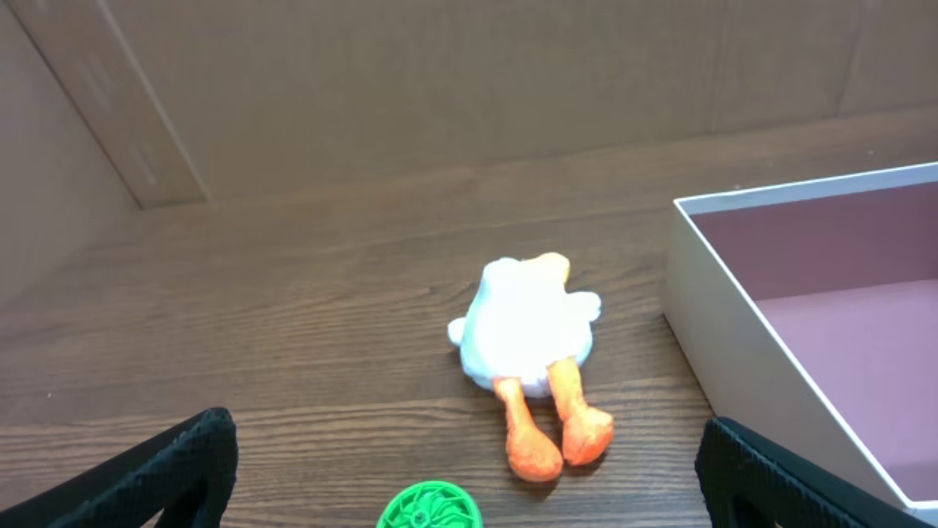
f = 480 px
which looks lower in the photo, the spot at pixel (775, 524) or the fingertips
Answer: In the photo, the spot at pixel (775, 524) appears lower than the fingertips.
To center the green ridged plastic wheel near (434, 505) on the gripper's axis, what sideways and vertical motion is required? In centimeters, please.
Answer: You'd move 1.7 cm left and 12.9 cm down.
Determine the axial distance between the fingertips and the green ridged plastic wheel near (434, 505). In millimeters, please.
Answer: Roughly 81 mm.
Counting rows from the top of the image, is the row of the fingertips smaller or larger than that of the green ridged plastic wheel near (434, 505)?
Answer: The row number is smaller for the fingertips.
